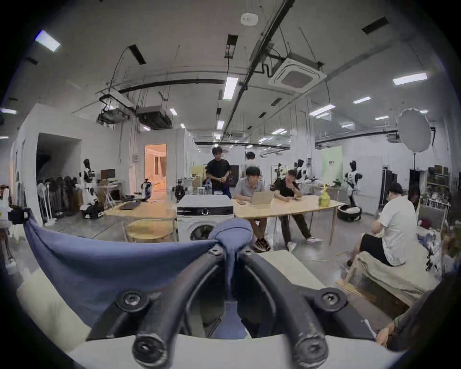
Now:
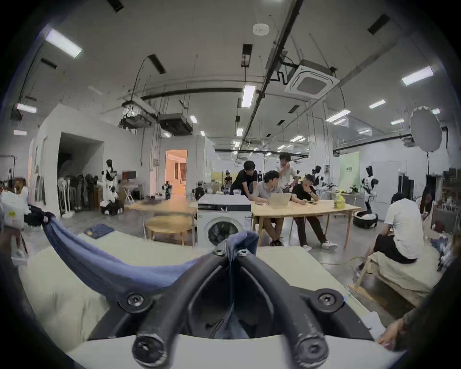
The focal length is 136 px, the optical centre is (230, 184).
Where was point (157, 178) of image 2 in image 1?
[136, 175]
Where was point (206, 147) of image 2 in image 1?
[186, 140]
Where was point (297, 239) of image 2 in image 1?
[280, 233]
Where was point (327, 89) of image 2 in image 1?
[313, 83]
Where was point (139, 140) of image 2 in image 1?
[117, 136]
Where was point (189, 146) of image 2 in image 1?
[168, 140]
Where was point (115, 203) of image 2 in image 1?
[95, 206]
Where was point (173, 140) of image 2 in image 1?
[152, 134]
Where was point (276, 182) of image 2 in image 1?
[258, 179]
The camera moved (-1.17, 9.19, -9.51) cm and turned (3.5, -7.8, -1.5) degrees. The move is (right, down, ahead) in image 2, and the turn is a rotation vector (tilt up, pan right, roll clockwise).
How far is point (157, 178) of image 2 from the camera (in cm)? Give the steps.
In image 1: (136, 175)
Lens distortion: too large to triangulate
Depth ≈ 606.6 cm
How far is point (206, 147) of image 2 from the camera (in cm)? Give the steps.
In image 1: (186, 140)
Lens distortion: small
Corrected for the turn = (186, 140) rotated by (-3.5, 7.8, 1.5) degrees = (207, 149)
Parallax in y = 149 − 147 = 2 px, too small to triangulate
Depth ≈ 660.5 cm
